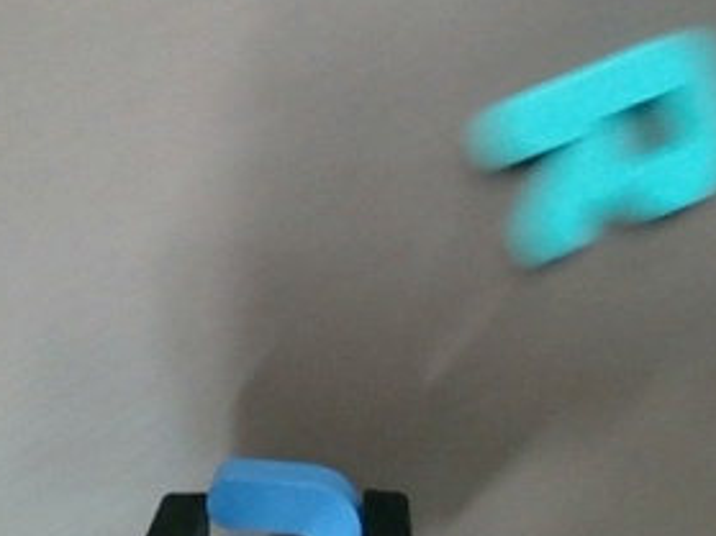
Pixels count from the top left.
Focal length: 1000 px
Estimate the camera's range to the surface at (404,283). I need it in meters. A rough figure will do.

0.16 m

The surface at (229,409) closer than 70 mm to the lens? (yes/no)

No

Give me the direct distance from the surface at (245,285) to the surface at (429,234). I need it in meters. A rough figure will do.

0.03 m

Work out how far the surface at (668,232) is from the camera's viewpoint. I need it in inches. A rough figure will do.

6 in

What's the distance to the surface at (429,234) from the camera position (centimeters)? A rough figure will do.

16 cm

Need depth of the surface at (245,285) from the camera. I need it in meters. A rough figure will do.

0.16 m

